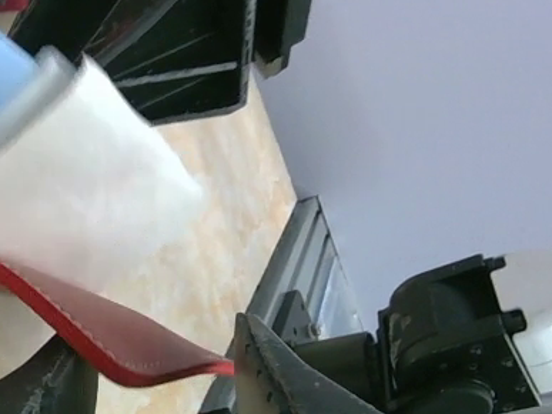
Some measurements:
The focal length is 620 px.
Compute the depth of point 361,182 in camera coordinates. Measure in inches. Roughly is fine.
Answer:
That's 27 inches.
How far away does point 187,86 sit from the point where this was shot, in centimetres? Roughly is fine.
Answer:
Estimated at 22 centimetres.
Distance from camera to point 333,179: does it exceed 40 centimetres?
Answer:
Yes.
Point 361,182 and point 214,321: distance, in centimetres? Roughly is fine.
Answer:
approx 37 centimetres
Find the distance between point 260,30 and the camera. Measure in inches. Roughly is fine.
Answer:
Roughly 9 inches from the viewpoint.
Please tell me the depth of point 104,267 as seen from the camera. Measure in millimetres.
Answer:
About 193 millimetres.
